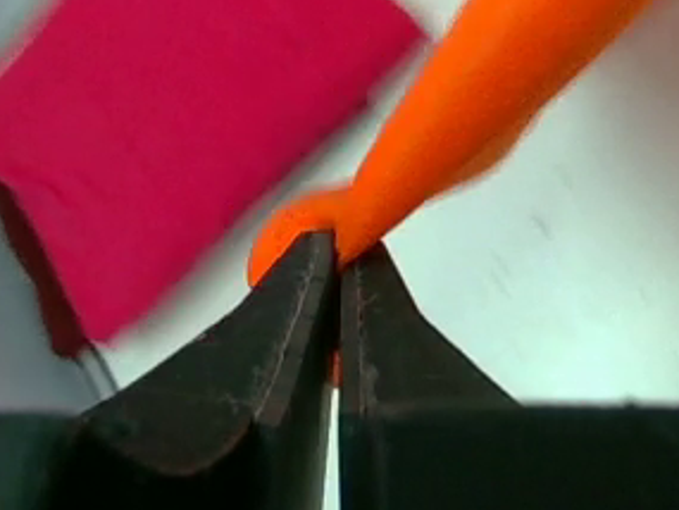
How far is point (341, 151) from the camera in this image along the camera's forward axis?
527 mm

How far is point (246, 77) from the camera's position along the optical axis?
0.526 meters

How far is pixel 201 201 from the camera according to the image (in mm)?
534

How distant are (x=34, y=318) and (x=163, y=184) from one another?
181mm

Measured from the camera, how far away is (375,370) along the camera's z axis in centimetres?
9.1

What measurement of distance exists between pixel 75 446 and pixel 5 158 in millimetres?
616

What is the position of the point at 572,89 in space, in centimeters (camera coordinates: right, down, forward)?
(12.5, -8.9, 48.8)

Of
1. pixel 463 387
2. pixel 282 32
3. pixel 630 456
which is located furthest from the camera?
pixel 282 32

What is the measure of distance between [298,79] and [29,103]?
0.207 meters

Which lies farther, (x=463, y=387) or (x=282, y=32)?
(x=282, y=32)

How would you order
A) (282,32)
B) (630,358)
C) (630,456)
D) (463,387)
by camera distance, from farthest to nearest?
1. (282,32)
2. (630,358)
3. (463,387)
4. (630,456)

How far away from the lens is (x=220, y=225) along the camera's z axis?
530 millimetres

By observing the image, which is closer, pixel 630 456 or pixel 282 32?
pixel 630 456

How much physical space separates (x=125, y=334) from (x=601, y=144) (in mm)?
294

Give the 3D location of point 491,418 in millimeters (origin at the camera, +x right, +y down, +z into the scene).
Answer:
(7, 7, 41)

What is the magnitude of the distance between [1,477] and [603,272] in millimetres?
456

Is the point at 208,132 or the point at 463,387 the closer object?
the point at 463,387

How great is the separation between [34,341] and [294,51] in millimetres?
291

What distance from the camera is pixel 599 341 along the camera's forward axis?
47.0cm

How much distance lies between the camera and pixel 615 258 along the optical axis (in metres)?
0.469

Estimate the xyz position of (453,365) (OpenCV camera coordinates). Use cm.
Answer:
(1.2, 1.1, 9.6)

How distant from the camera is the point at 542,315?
19.11 inches

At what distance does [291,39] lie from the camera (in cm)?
51.3
